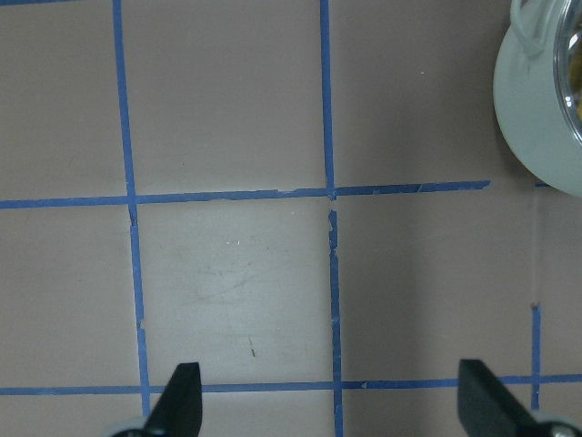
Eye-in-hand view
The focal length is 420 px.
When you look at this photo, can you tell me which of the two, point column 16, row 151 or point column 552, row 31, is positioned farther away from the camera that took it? Point column 16, row 151 sits farther back.
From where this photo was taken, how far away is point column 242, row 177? Estimated at 49.1cm.
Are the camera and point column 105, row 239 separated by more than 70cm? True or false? false
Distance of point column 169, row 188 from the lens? I'd estimate 49.5cm.
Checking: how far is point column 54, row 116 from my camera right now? Estimated at 49.2cm.
